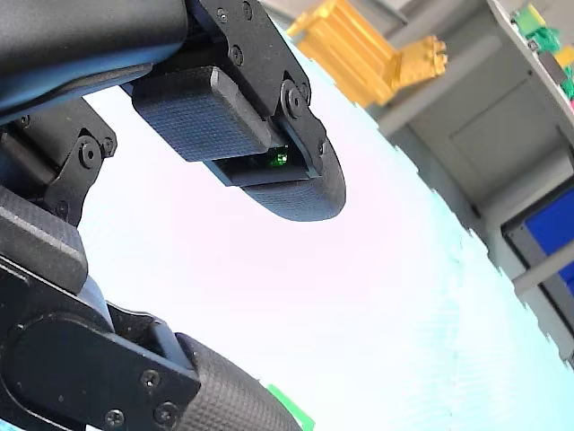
Question: Compute the depth of point (549, 186) in camera coordinates. Give it in meters.
Answer: 2.33 m

Question: Point (545, 251) is how far from point (495, 212), in meters?
Answer: 0.34 m

Question: Estimate the distance that separates point (524, 196) and point (549, 186). Give it in meters.
Answer: 0.13 m

Question: Say how far point (340, 109) is from point (536, 136). Give it in meters.
Answer: 2.06 m

Question: Let me know the depth of point (495, 212). Give it in meters.
Answer: 2.51 m

Question: I need to know which of point (284, 382) and point (524, 196) is farther from the camera.
Answer: Point (524, 196)

